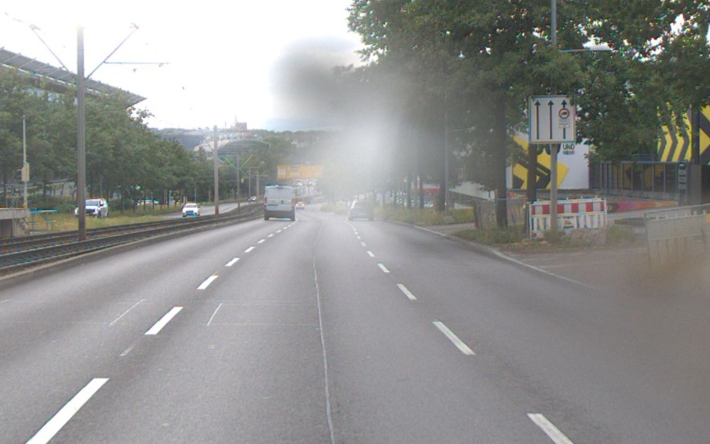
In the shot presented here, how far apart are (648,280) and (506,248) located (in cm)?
1196

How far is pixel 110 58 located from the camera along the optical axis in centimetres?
4108

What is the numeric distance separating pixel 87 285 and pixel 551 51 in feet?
56.1

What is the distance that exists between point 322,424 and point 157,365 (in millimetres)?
2845

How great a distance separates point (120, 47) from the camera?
4106 cm

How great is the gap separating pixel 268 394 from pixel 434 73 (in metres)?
25.4

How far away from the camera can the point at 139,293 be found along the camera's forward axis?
17.2 metres

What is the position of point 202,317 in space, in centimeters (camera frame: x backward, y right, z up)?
(-1419, -185, -111)

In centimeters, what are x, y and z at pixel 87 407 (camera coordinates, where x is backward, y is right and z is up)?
(-825, -189, -124)

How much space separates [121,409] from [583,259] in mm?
19194

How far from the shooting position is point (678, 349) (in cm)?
1187

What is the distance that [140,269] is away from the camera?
22.3 m

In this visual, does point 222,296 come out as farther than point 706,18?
No

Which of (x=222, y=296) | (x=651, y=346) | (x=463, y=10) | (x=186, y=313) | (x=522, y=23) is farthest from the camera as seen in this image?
(x=522, y=23)

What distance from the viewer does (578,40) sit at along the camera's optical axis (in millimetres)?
33507

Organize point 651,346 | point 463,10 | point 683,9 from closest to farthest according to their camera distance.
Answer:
point 651,346
point 683,9
point 463,10

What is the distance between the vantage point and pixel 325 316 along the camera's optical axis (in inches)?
568

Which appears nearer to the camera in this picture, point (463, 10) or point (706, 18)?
point (706, 18)

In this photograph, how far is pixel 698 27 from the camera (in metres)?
20.5

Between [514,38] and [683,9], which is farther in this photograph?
[514,38]

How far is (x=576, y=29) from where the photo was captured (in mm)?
37624

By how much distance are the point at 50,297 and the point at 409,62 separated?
21.6 m

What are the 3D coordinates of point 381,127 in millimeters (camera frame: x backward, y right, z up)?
(-75468, 1693, 5818)
